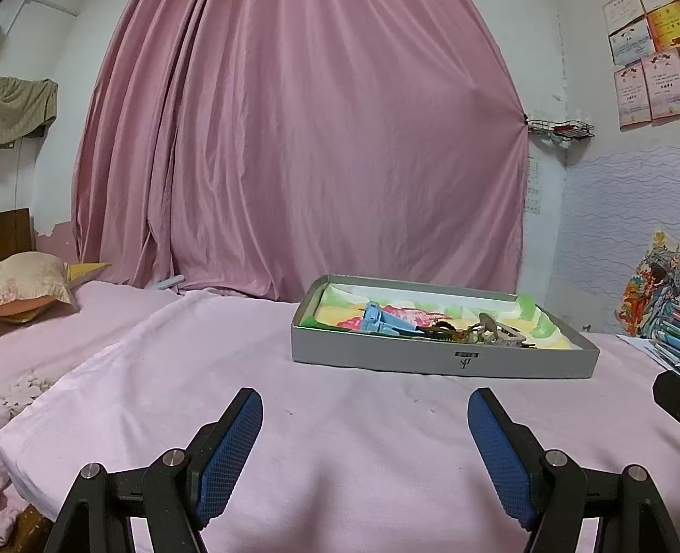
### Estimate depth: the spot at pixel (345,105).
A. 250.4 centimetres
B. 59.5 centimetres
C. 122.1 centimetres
C

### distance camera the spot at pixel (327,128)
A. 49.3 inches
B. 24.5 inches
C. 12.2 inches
A

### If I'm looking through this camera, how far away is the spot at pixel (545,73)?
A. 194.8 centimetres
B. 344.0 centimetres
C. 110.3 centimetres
C

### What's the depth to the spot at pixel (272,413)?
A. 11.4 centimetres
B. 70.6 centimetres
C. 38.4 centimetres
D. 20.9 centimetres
D

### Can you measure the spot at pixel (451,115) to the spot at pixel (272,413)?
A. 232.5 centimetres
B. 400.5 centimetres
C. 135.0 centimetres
C

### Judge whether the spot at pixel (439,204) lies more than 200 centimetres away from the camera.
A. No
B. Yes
A

